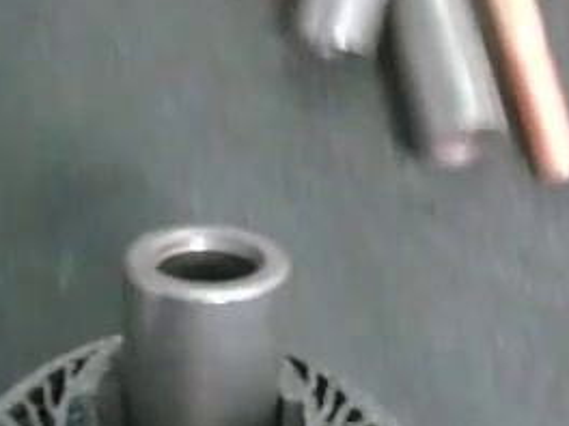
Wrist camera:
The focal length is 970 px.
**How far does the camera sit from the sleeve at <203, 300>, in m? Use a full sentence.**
Looking through the camera, the sleeve at <203, 300> is about 0.10 metres away.

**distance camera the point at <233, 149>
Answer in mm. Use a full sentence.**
Relative to the camera, the point at <233, 149> sits at a depth of 194 millimetres.

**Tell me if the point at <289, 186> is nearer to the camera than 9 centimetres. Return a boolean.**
False

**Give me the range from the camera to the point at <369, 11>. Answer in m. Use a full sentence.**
Seen from the camera, the point at <369, 11> lies at a depth of 0.19 metres.

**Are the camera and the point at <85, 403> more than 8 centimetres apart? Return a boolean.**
True

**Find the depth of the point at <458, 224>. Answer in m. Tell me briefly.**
The depth of the point at <458, 224> is 0.19 metres.

